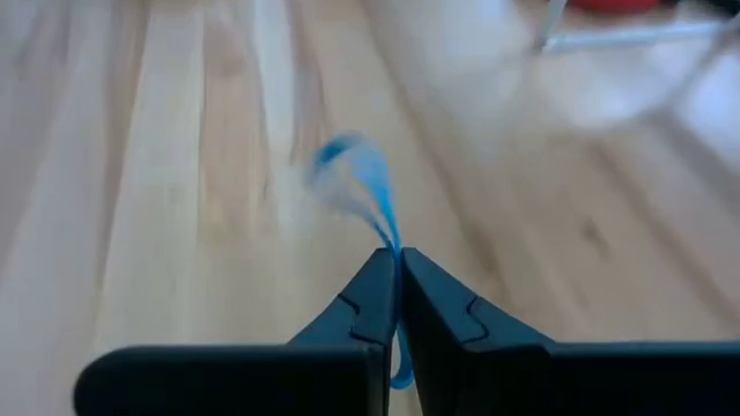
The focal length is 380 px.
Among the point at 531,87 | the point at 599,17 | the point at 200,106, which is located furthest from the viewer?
the point at 599,17

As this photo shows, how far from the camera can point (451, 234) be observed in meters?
0.21

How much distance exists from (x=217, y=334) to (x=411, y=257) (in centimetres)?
11.5

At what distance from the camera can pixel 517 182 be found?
23.1 centimetres

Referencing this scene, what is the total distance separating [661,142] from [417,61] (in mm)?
183

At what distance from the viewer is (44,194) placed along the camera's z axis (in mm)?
208

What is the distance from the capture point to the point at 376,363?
0.03m

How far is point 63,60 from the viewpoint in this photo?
27.7 centimetres

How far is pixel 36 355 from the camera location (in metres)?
0.16

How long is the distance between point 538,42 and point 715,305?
23.7cm

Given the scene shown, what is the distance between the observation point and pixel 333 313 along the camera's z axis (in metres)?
0.07

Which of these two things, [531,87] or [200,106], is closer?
[200,106]

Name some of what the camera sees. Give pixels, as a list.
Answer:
- blue rubber band (360, 184)

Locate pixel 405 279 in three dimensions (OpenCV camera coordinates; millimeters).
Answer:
(9, 18, 93)

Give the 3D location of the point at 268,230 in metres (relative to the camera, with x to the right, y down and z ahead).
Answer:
(-0.054, 0.013, 0.203)

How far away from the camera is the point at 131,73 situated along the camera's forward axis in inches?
10.73

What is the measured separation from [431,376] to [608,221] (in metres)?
0.19

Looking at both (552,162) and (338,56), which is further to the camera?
(338,56)
